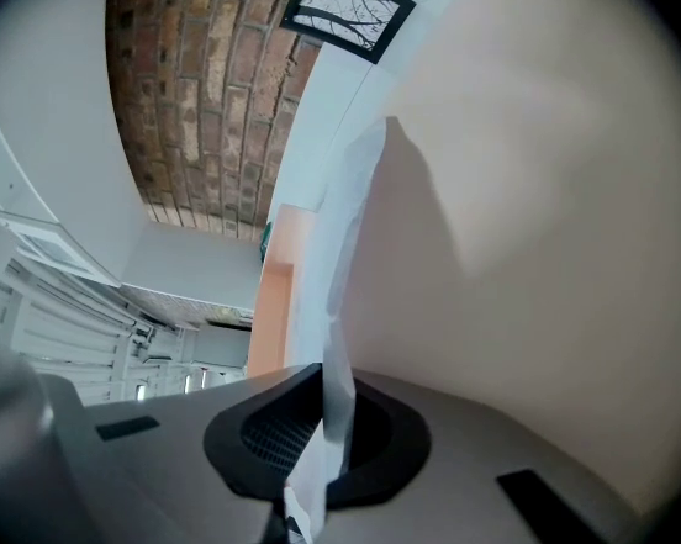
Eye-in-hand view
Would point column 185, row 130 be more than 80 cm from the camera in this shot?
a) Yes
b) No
b
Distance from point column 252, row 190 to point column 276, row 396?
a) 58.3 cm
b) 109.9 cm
a
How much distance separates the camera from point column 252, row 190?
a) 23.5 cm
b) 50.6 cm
b
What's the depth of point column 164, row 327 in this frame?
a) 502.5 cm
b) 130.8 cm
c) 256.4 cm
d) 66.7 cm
c
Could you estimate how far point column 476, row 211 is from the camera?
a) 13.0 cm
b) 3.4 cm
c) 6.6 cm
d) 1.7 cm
c
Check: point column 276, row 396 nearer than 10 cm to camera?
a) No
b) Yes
b
